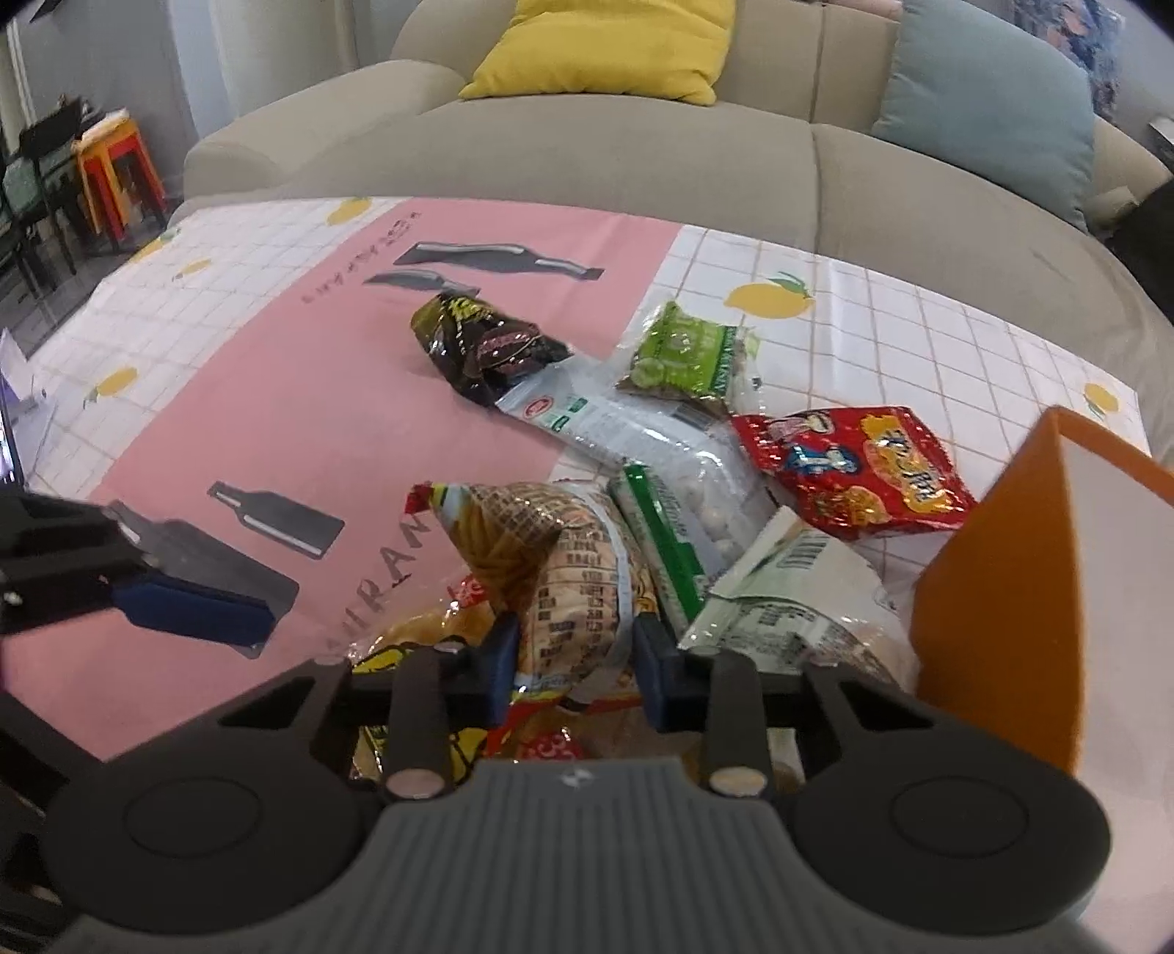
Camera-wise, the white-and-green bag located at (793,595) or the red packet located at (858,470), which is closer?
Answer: the white-and-green bag
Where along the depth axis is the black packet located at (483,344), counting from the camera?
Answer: 28.1 cm
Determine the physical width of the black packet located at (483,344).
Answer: 5.2 cm
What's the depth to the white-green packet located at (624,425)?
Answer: 26.9 cm
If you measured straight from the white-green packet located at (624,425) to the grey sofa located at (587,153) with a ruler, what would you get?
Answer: 45.4 cm
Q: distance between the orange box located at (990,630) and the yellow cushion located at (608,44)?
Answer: 96.1 cm
